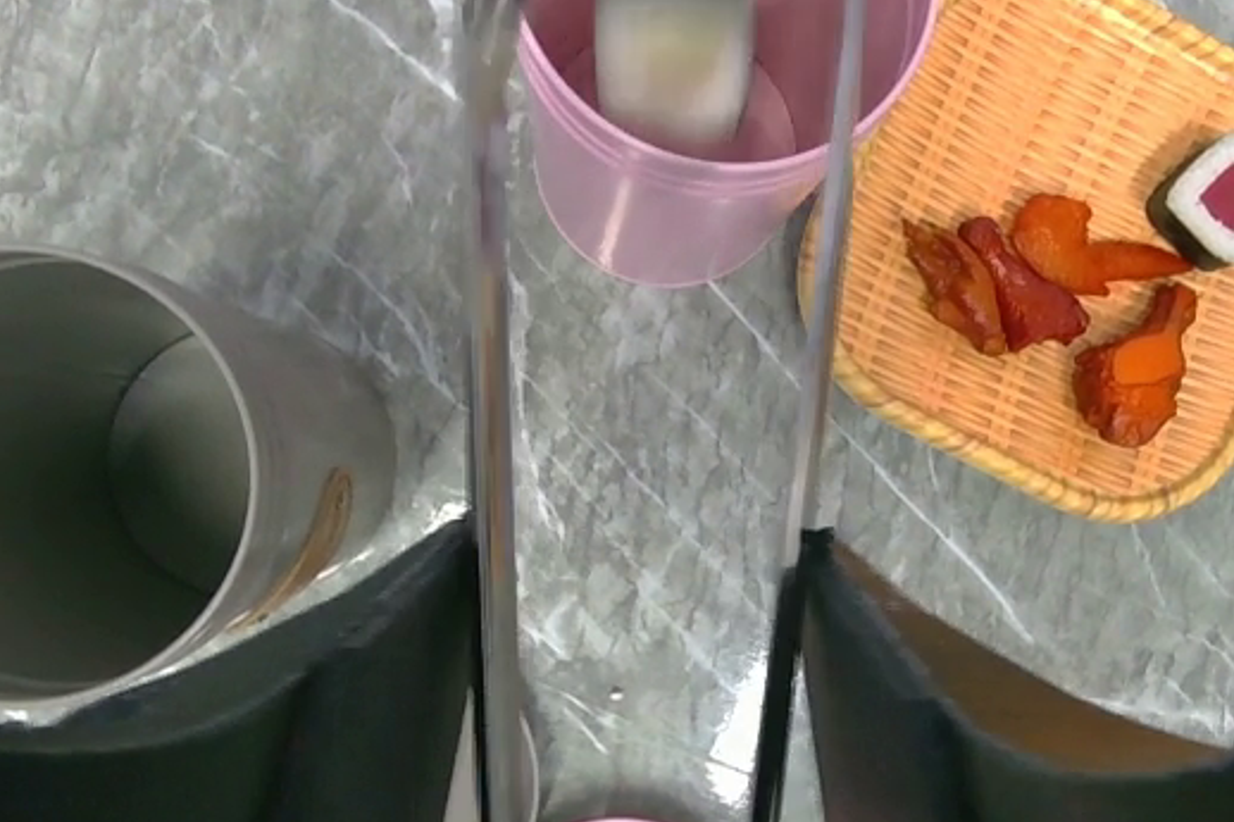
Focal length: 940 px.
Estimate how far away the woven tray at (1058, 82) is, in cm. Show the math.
Actual size ≈ 19.8 cm
Opposite edges: (969, 460), (1190, 27)
Apparent size = sqrt((1190 - 969)^2 + (460 - 27)^2) = 486 px
Depth = focal length * actual size / apparent size = 940 * 19.8 / 486 = 38.3 cm
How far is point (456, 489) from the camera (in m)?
0.366
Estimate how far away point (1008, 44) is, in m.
0.375
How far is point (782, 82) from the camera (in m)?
0.367
